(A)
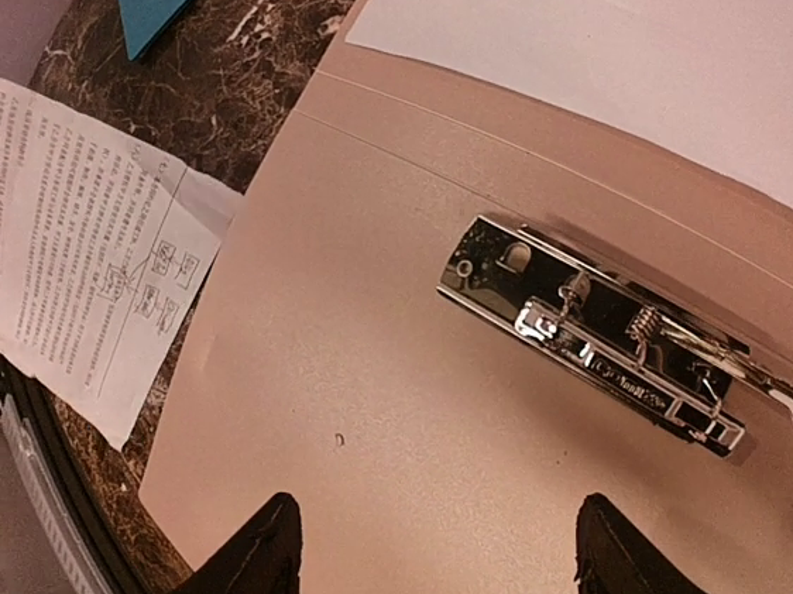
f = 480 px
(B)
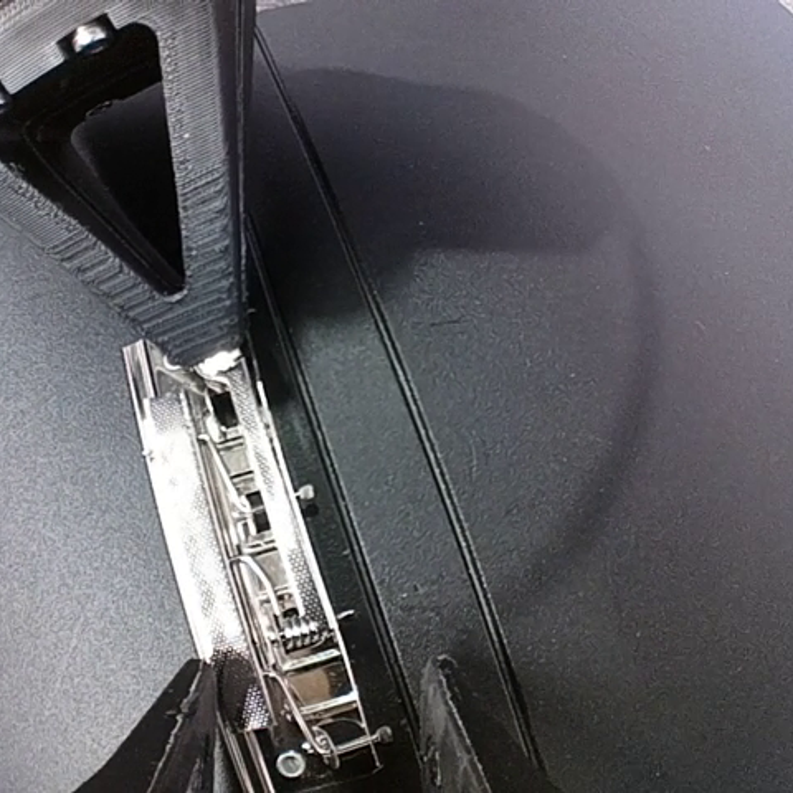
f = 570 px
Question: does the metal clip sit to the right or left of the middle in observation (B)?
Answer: left

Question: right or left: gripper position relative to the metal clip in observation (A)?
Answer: left

